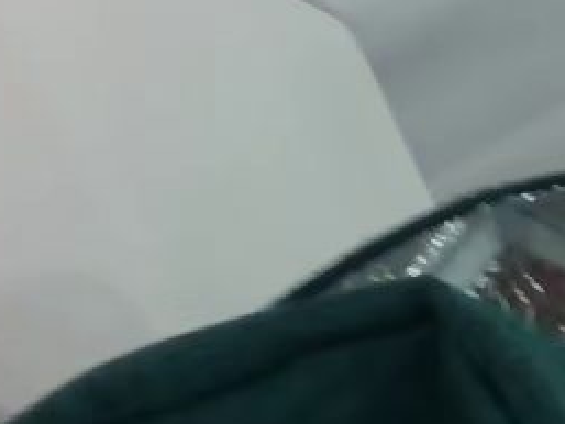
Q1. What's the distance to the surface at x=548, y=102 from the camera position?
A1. I'd say 117.6 cm.

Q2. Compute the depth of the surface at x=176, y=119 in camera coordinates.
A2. Its depth is about 55.3 cm.

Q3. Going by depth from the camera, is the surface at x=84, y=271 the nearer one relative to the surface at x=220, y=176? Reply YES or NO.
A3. YES

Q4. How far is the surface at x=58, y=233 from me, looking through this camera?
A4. That's 43.1 cm.

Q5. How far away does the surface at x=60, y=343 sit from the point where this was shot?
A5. Depth: 40.3 cm.

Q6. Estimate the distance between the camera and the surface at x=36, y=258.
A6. About 41.4 cm.

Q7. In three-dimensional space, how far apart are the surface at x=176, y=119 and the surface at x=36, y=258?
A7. About 15.1 cm apart.

